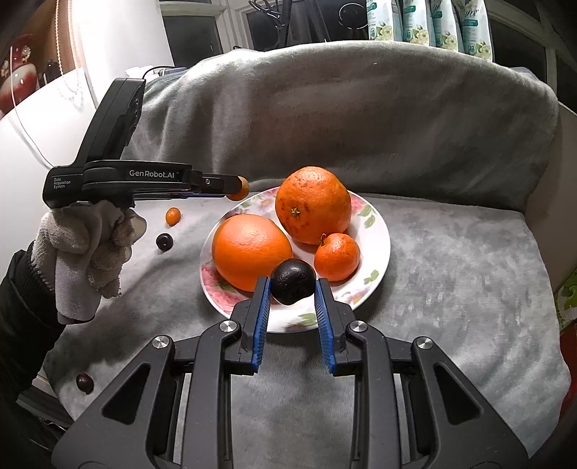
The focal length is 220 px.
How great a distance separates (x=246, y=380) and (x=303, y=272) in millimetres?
100

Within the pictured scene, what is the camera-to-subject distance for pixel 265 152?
28.7cm

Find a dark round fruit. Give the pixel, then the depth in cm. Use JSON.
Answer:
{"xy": [293, 280], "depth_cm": 12.1}

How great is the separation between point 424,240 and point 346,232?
86 millimetres

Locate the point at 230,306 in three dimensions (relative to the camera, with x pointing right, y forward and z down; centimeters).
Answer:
(-4.7, 16.5, 6.2)

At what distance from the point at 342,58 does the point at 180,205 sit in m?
0.325

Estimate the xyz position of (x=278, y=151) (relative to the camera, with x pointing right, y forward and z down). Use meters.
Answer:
(-0.015, 0.282, -0.101)

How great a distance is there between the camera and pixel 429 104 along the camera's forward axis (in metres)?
0.176

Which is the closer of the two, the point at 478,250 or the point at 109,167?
the point at 109,167

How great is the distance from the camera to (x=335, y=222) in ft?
0.621

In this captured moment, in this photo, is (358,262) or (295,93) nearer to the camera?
(358,262)

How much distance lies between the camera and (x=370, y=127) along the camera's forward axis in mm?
222

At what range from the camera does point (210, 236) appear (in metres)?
0.226

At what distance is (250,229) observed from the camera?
171 mm

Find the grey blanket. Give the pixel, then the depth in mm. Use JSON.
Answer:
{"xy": [451, 289], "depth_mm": 156}

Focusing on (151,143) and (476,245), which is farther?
(151,143)

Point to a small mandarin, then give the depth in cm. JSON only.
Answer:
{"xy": [336, 255], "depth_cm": 17.0}

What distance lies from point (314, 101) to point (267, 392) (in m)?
0.281

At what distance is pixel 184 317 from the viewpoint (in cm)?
18.7

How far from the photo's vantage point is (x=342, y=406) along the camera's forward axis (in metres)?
0.111
